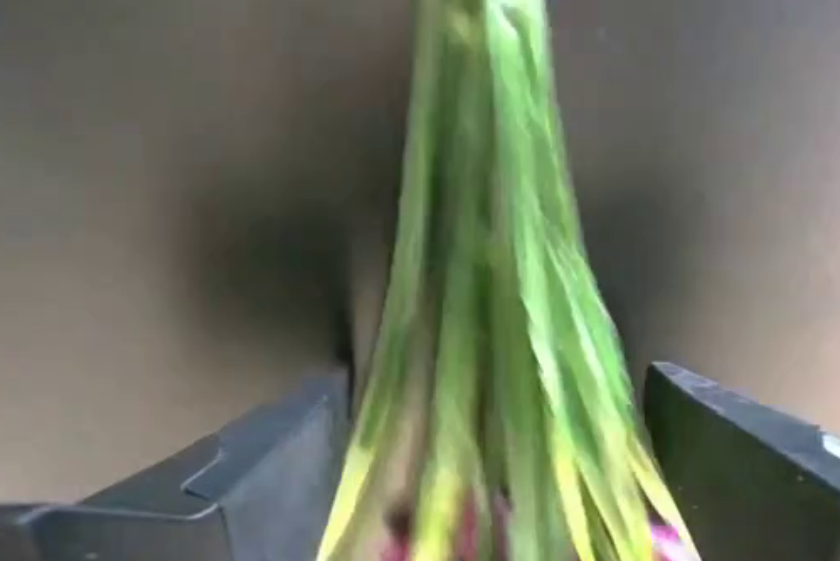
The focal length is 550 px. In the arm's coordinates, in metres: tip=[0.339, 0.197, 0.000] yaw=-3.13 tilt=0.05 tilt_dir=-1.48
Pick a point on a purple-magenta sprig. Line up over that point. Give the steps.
Purple-magenta sprig: at (497, 337)
Spot straight below the gripper: (510, 392)
Gap right in the image ≈ -0.003 m
Gap up in the image ≈ 0.013 m
Image right, in the arm's axes = (cos(yaw), sin(yaw)) = (cos(-3.13), sin(-3.13)) = (-1.000, -0.012)
Image up, in the arm's axes = (-sin(yaw), cos(yaw)) = (0.012, -1.000)
Move = gap right × image right + gap up × image up = -0.003 × (-1.000, -0.012) + 0.013 × (0.012, -1.000) = (0.003, -0.013) m
New position = tip + move = (0.339, 0.197) + (0.003, -0.013) = (0.342, 0.184) m
Distance to move = √(0.003² + (-0.013)²) = 0.013 m
Lined up before the move (within 0.02 m)? 0.013 < 0.02, so yes
